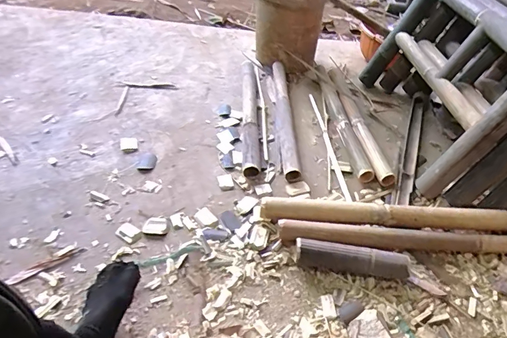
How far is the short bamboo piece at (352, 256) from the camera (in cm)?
89.9
